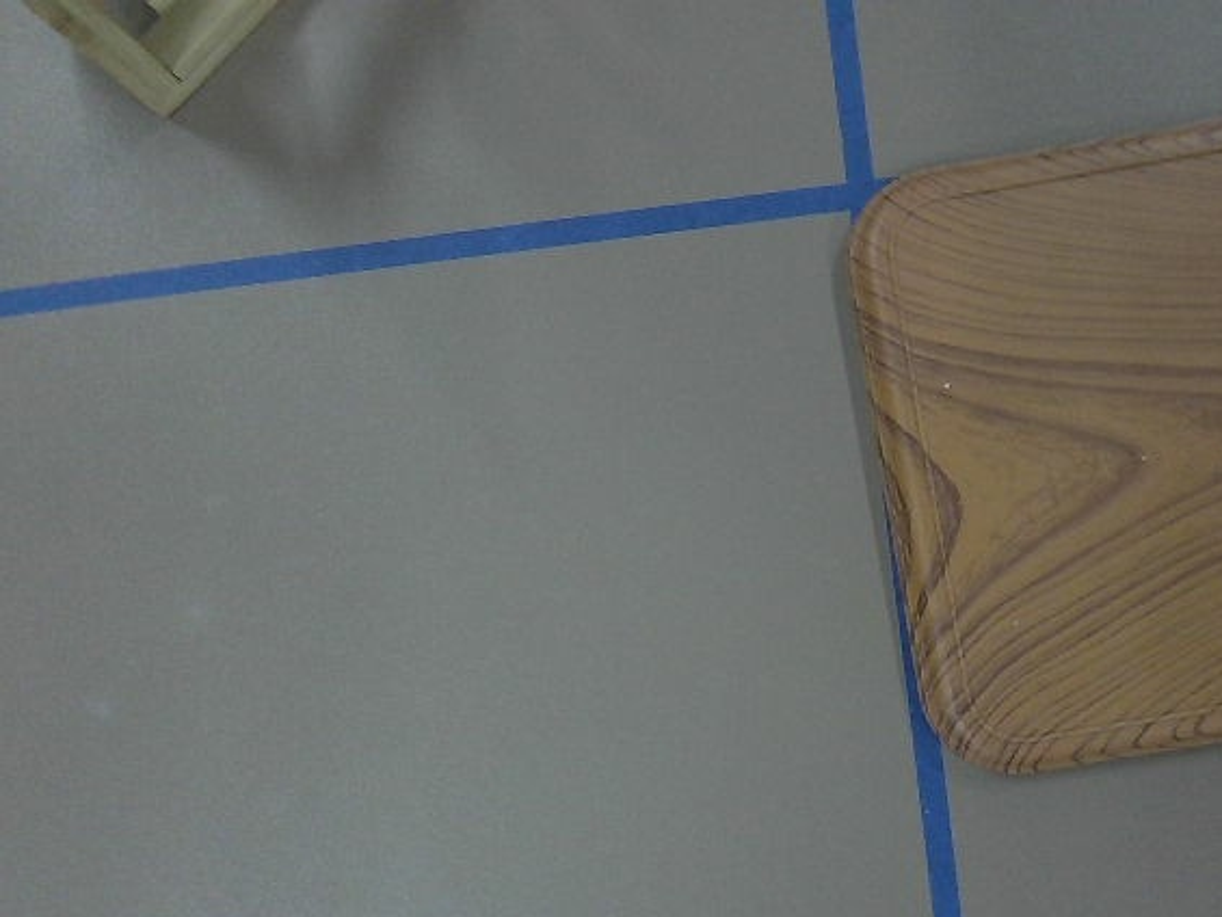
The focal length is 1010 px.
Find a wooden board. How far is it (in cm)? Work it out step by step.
Location: (1149, 431)
Edges: (1109, 144), (1206, 744)
Span in pixels = √((1206 − 1109)² + (744 − 144)²) = 608 px
True span ≈ 21.0 cm
Distance = focal length × true span ÷ span in pixels = 1010 × 21.0 ÷ 608 = 34.9 cm
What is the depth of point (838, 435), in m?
0.36
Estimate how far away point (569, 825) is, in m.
0.36
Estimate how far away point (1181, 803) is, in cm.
35.5
